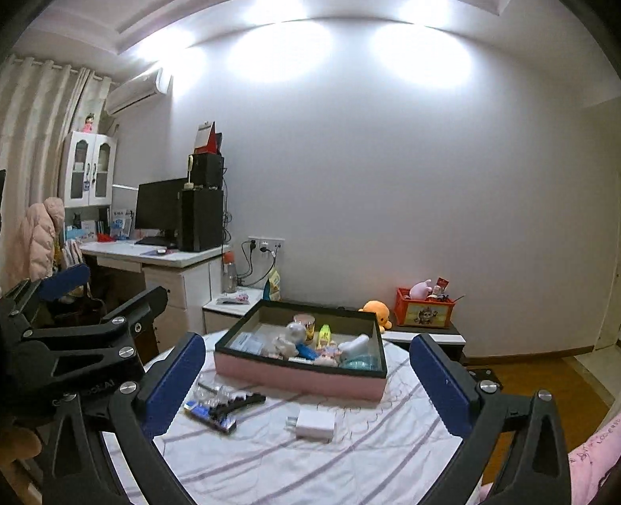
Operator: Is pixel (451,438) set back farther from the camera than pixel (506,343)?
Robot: no
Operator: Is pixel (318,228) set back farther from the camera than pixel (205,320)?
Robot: yes
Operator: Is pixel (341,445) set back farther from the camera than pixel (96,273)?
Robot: no
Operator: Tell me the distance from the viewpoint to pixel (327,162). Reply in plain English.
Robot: It's roughly 1.40 metres from the lens.
